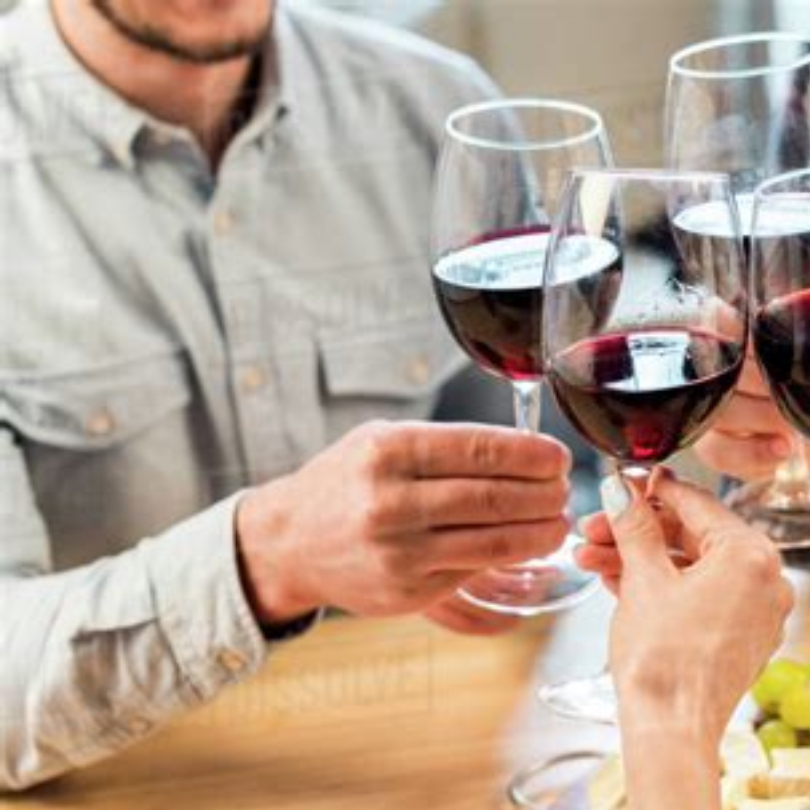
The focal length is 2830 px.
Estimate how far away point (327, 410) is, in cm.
169.2
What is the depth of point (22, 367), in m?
1.601
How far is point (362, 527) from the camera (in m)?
1.329
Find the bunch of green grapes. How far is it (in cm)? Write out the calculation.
Position in the image: (797, 704)
Opposite edges: (795, 661), (800, 744)
Size in the image = sqrt((800 - 795)**2 + (744 - 661)**2) = 83 px
Actual size ~ 3.8 cm
Depth = focal length * actual size / size in the image = 2830 * 3.8 / 83 = 129.6 cm
